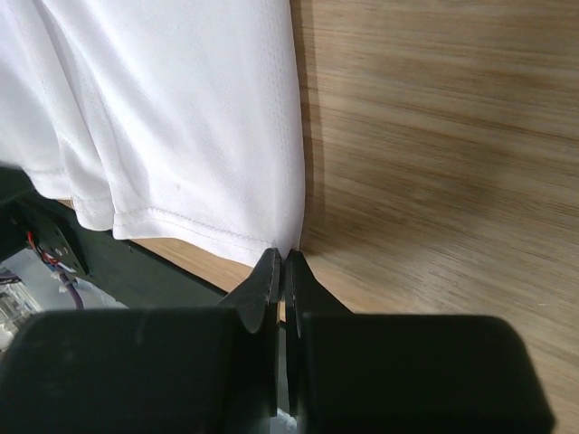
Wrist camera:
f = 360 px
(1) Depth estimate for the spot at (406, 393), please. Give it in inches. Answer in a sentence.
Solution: The estimated depth of the spot at (406, 393) from the camera is 1.2 in.
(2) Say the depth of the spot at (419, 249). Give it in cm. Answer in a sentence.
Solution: The spot at (419, 249) has a depth from the camera of 11.8 cm.
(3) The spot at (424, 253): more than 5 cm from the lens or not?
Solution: yes
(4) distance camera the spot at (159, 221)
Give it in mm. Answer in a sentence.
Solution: The spot at (159, 221) sits 184 mm from the camera.
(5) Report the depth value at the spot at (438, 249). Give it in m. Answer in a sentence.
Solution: In camera coordinates, the spot at (438, 249) has a depth of 0.113 m.
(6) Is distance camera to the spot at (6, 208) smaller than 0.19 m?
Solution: no
